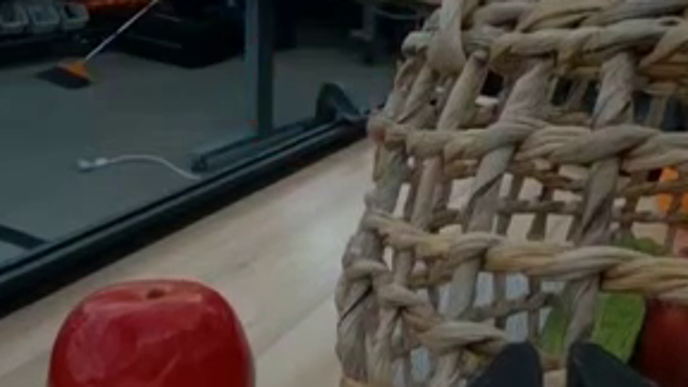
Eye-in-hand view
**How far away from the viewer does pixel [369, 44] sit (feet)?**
13.3

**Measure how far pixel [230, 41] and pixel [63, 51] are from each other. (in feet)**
2.5

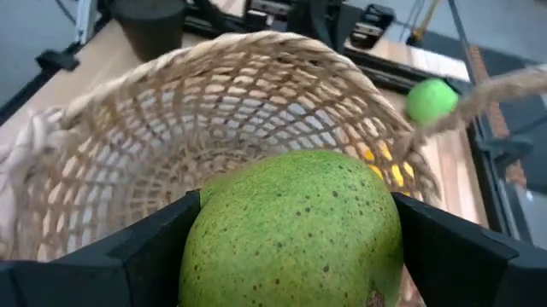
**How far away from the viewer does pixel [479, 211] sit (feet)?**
1.4

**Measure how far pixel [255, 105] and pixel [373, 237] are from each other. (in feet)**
1.0

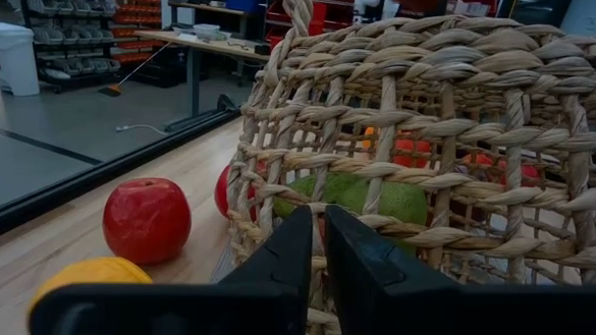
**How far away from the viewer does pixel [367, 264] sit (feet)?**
0.2

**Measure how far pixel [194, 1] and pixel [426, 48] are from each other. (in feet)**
13.9

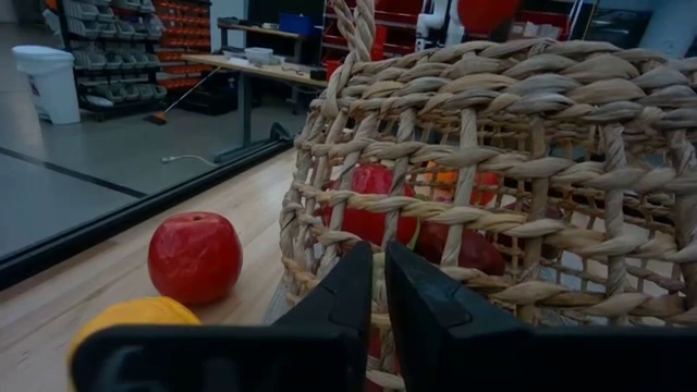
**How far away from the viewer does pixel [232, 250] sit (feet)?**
1.0

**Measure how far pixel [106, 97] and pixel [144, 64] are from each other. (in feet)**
1.6

